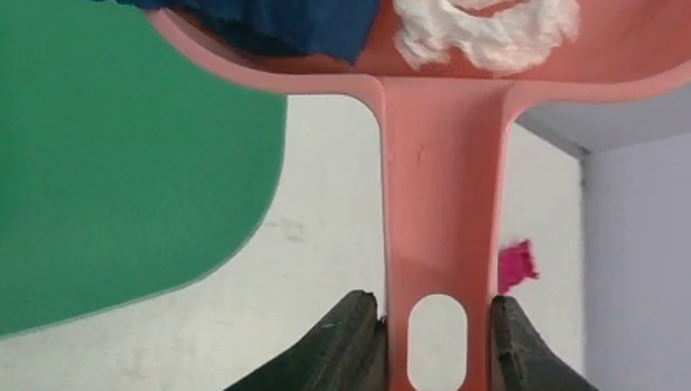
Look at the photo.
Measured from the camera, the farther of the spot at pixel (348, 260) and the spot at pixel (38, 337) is the spot at pixel (348, 260).
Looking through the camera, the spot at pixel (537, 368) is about 3.7in away.
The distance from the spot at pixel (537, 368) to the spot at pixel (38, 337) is 15.3in.
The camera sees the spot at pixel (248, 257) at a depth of 20.8in.
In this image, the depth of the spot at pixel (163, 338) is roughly 18.5in.
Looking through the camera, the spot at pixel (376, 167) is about 25.3in away.
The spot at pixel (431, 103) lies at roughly 5.2in from the camera.
